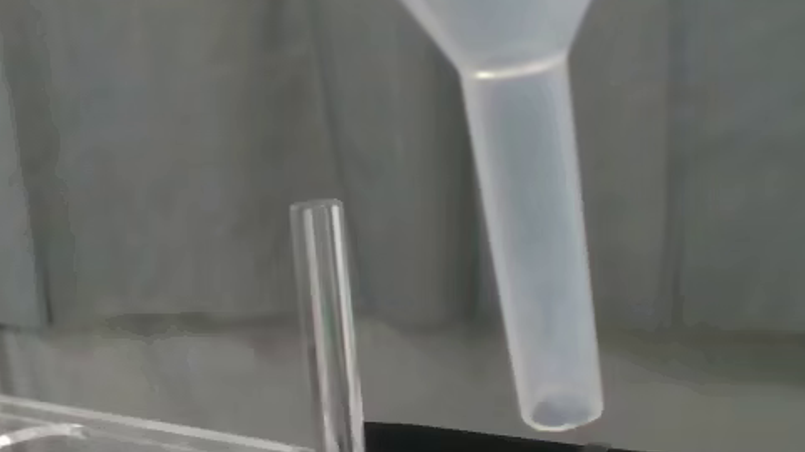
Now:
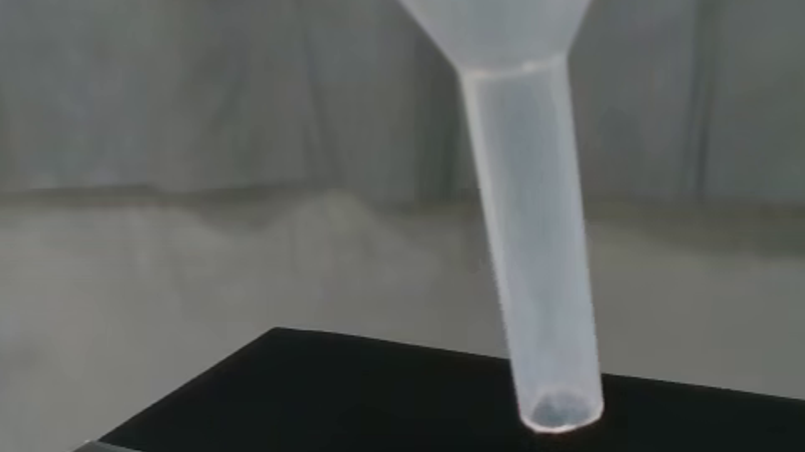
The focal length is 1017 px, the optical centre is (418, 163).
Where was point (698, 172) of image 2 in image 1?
[685, 301]
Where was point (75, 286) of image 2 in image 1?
[133, 406]
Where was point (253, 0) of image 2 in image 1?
[311, 159]
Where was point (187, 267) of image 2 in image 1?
[237, 388]
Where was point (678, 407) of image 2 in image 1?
out of view
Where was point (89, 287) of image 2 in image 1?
[145, 408]
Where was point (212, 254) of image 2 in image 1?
[260, 375]
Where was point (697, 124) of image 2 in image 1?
[683, 262]
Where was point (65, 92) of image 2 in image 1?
[141, 235]
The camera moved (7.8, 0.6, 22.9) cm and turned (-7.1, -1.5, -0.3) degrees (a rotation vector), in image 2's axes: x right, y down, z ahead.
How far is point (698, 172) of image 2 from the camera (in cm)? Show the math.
Match in image 1: (685, 301)
Lens distortion: small
With the camera's turn undone = (685, 301) rotated by (7.1, 1.5, 0.3) degrees = (711, 176)
Shift in x = 711 - 698 = 13 px
Pixels from centre = 711 - 418 = 293 px
Depth = (focal length * move right - pixels from centre * move ahead) / shift = (1017 * 7.8 - 293 * 22.9) / 13 = (7932.6 - 6709.7) / 13 = 1222.9 / 13 = 94.1 cm
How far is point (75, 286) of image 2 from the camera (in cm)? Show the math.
Match in image 1: (133, 406)
Lens distortion: small
With the camera's turn undone = (133, 406) rotated by (7.1, 1.5, 0.3) degrees = (166, 273)
Shift in x = 166 - 75 = 91 px
Pixels from centre = 166 - 418 = -252 px
Depth = (focal length * move right - pixels from centre * move ahead) / shift = (1017 * 7.8 - (-252) * 22.9) / 91 = (7932.6 - (-5770.8)) / 91 = 13703.4 / 91 = 150.6 cm
